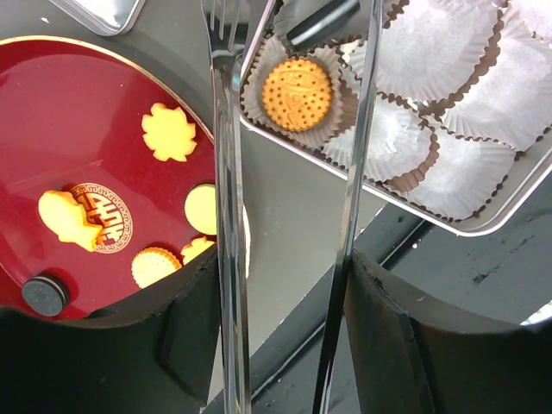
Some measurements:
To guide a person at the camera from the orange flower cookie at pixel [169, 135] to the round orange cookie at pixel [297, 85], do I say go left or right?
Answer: Right
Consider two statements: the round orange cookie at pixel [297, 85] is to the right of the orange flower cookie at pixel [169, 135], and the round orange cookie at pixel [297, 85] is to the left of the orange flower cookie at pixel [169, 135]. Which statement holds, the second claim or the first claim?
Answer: The first claim
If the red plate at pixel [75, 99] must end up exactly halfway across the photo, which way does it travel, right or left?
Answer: Right
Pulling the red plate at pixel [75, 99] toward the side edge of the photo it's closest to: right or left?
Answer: Left
